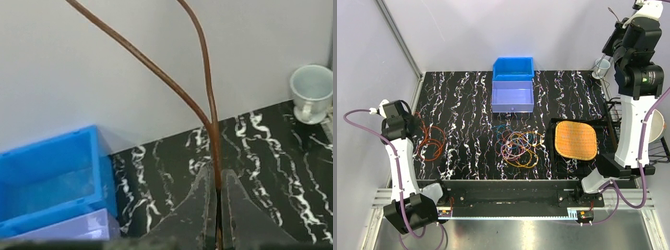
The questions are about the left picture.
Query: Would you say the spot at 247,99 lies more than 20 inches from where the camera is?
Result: yes
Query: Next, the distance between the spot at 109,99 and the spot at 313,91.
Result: approx. 15.1 inches
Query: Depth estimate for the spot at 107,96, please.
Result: approx. 26.7 inches
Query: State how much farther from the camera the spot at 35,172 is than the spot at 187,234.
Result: approx. 27.9 inches
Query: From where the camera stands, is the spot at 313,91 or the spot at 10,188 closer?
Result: the spot at 313,91
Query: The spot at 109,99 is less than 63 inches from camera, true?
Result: yes
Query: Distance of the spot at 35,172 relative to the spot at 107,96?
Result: approx. 9.5 inches
